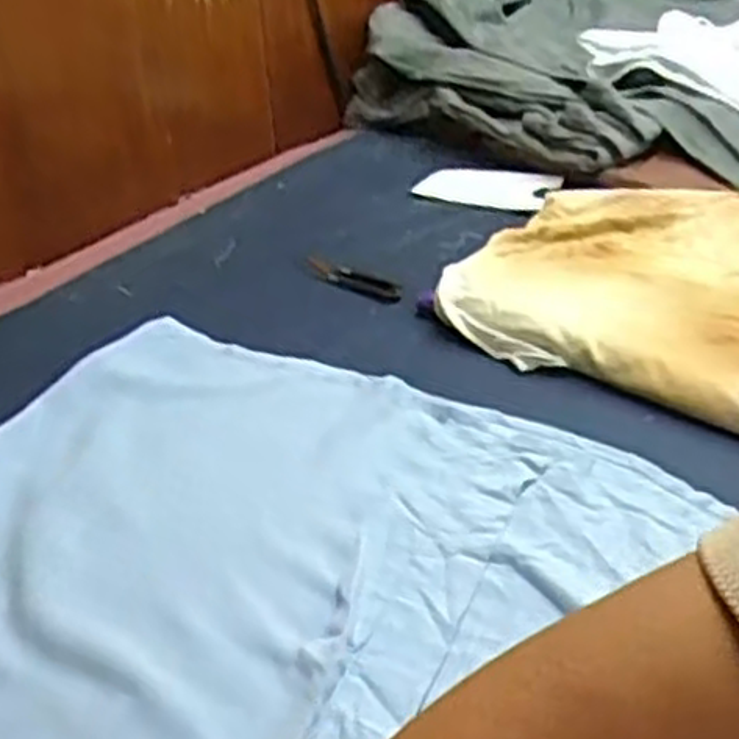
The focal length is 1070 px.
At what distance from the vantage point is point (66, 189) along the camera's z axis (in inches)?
35.95

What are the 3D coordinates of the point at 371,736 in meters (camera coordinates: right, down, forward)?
(0.001, 0.171, 0.496)

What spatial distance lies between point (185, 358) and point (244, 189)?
0.288 meters

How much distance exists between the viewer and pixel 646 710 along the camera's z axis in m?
0.216

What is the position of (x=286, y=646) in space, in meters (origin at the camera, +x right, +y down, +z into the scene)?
(-0.042, 0.142, 0.546)

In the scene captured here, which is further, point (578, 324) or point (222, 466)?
point (578, 324)

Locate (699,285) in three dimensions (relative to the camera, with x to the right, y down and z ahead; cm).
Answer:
(24.2, -6.2, 78.6)

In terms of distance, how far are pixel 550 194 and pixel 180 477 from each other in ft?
1.492

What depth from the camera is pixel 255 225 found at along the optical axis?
3.081 feet

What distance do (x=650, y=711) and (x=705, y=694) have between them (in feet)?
0.038

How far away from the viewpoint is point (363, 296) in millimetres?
843

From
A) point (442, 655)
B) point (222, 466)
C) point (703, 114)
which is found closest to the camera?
point (442, 655)

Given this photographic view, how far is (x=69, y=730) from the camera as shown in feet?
1.658

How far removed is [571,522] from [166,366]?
307 millimetres

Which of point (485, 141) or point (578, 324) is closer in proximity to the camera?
point (578, 324)

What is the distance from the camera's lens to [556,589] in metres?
0.570

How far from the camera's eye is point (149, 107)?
96.5 cm

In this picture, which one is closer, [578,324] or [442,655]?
[442,655]

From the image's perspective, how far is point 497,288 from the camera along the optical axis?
77.6 cm

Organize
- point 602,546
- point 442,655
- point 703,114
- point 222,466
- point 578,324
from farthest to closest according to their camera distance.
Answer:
point 703,114
point 578,324
point 222,466
point 602,546
point 442,655

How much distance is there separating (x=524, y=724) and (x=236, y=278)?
0.684 m

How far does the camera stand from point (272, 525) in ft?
2.043

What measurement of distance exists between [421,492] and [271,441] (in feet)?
0.360
